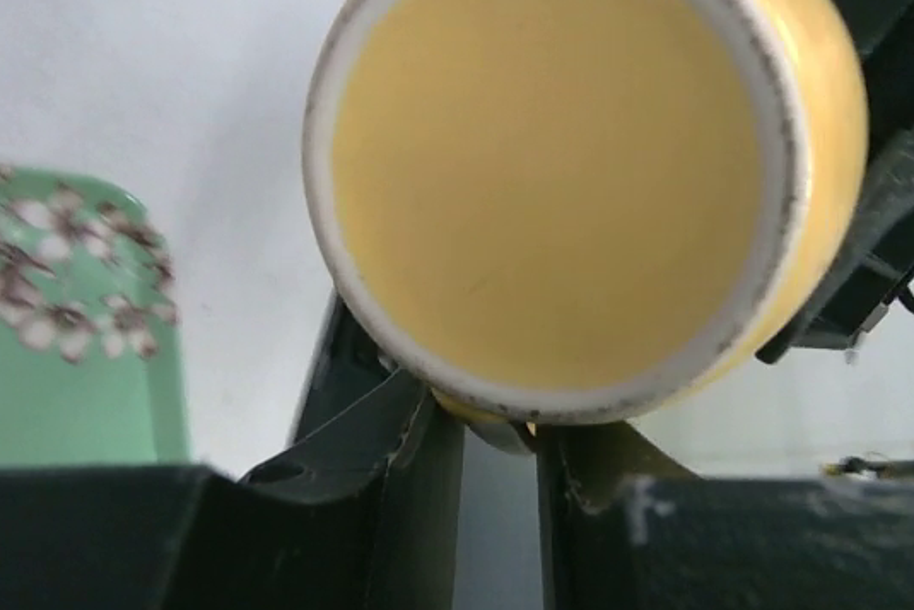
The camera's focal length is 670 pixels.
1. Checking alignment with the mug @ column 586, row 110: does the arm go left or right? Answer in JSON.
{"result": "right"}
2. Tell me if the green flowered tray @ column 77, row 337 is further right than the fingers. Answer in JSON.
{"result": false}
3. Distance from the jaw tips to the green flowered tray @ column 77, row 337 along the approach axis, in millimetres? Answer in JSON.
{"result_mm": 99}
